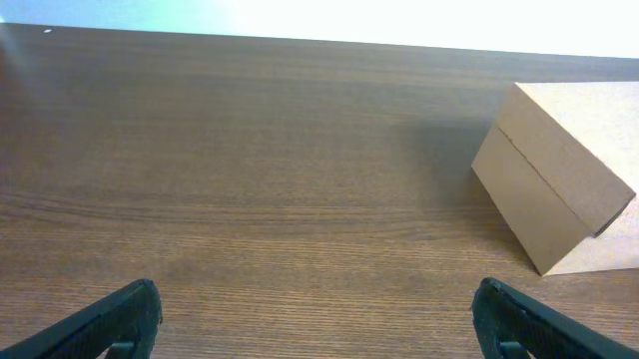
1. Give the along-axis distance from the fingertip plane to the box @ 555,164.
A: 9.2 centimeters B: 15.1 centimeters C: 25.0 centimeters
B: 15.1 centimeters
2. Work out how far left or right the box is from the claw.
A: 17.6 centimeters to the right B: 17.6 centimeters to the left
A: 17.6 centimeters to the right
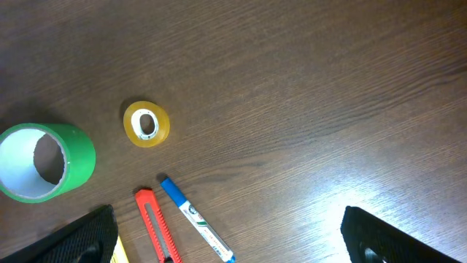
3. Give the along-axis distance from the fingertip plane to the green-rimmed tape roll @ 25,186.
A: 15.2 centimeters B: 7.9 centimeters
A: 15.2 centimeters
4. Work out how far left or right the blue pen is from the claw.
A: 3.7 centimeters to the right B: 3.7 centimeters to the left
B: 3.7 centimeters to the left
